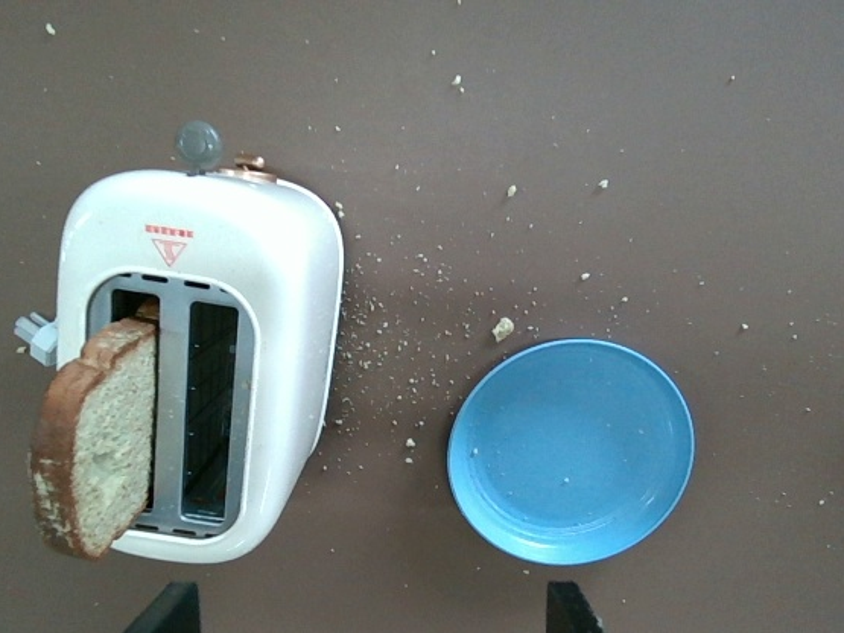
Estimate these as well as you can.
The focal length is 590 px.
how far forward must the claw go to be level with the bread 0.102 meters
In the tool frame, what's the up-or-down component of the offset to the white toaster from the tool axis? up: 0.110 meters
Which way is the bread, left or right of the gripper jaws? left
Does the end effector have to travel left to line up with the white toaster? Return a boolean. true
For the next grasp on the blue plate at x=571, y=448, shift left or shift right? right
